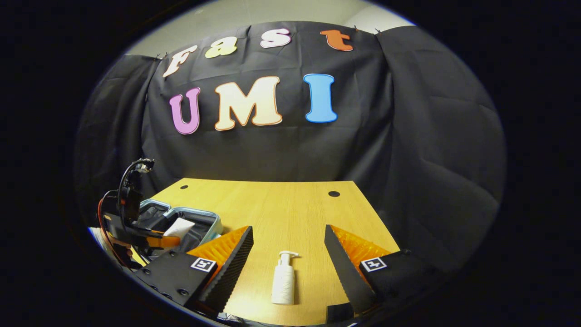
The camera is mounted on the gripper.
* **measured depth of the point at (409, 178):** 633 mm
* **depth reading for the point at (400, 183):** 714 mm
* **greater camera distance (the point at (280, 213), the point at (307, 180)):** the point at (307, 180)
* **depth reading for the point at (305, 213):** 526 mm
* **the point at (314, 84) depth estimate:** 655 mm
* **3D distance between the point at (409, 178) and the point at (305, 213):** 661 mm
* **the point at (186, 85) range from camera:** 604 mm
